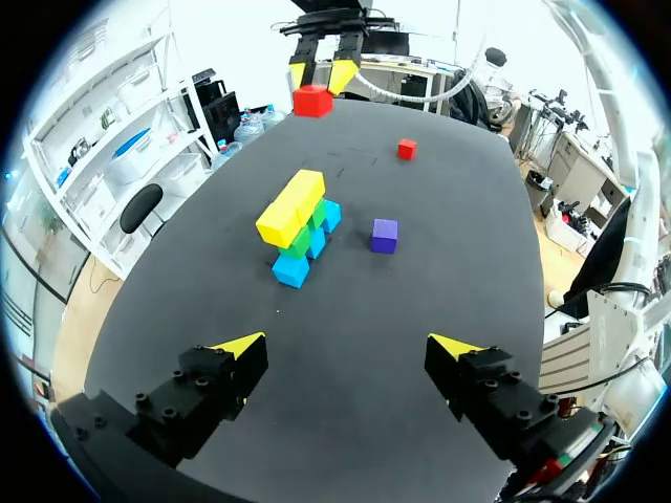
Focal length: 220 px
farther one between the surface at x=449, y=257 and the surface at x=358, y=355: surface at x=449, y=257
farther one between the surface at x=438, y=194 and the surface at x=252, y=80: surface at x=252, y=80
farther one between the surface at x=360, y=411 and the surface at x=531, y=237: surface at x=531, y=237
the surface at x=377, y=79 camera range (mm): 2312
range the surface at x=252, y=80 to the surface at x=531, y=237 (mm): 2691
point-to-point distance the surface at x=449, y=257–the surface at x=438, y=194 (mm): 130
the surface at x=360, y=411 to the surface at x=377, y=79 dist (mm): 3405
